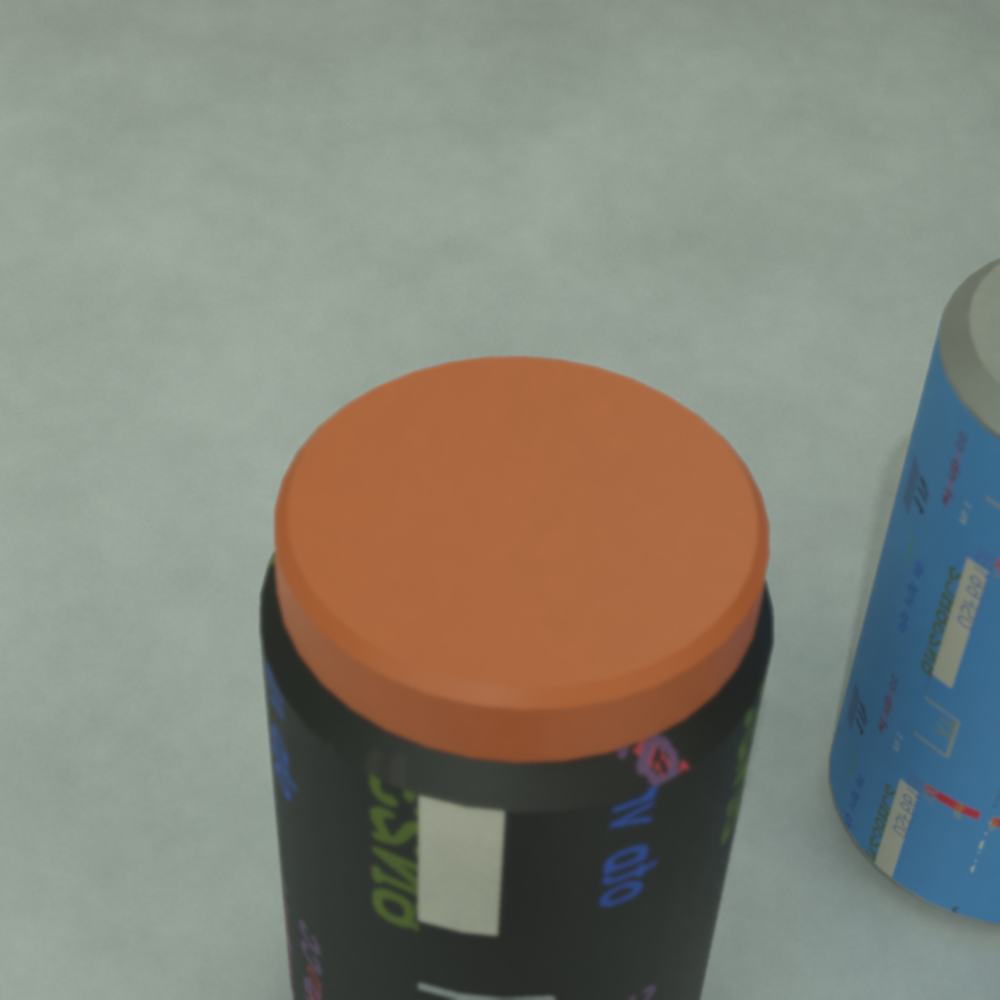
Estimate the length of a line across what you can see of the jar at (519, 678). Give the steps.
True span ≈ 7.2 cm
Edges: (264, 678), (766, 678)
Span in pixels = 766 - 264 = 502 px
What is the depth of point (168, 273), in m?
0.498
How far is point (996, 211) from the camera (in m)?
0.532
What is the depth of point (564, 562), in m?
0.252
